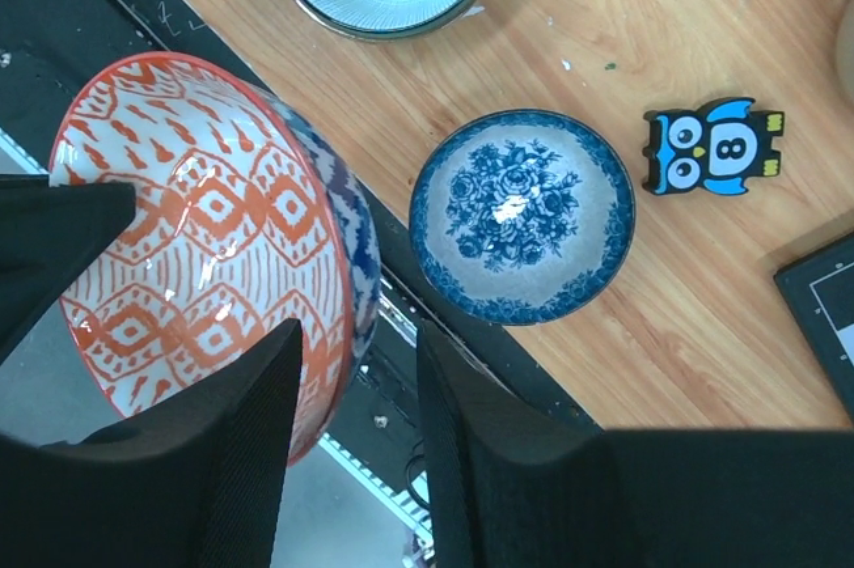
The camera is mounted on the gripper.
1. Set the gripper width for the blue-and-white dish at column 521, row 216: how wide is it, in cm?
about 11.8 centimeters
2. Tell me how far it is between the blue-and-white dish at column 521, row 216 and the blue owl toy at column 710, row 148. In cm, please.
about 11.0 centimeters
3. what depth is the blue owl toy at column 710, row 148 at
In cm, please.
about 31.6 centimeters
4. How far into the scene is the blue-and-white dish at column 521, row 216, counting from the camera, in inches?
about 13.7 inches
